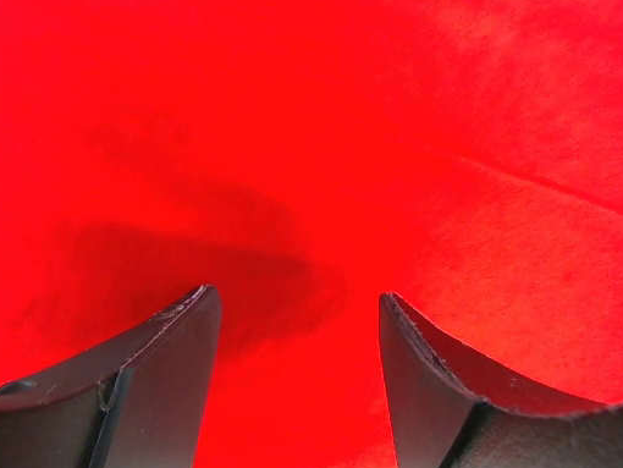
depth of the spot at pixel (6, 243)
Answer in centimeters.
13 cm.
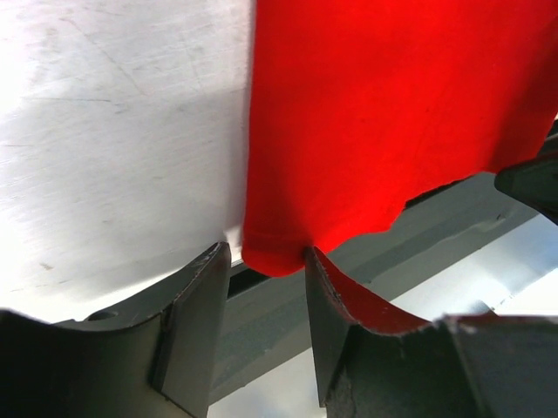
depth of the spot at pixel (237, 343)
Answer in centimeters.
22 cm.
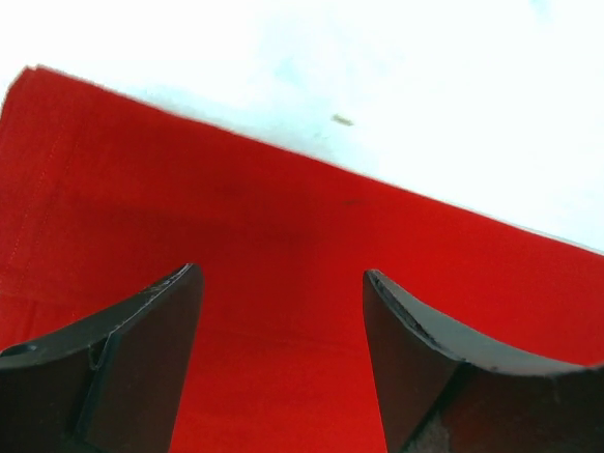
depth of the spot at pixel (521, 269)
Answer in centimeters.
26 cm.
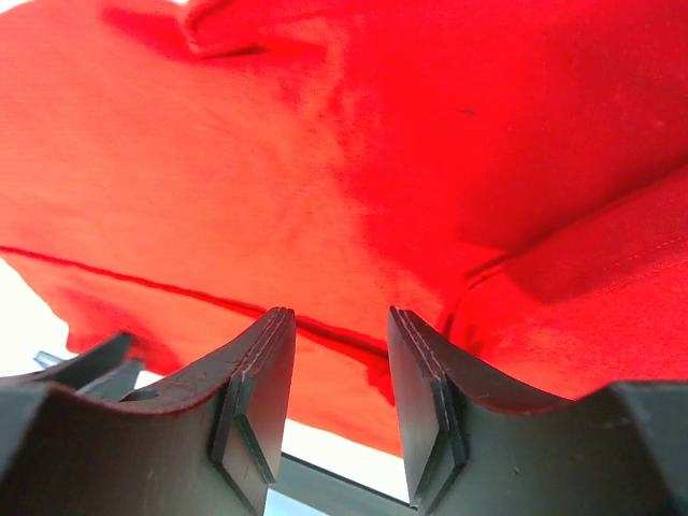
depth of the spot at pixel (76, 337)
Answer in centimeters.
46 cm.
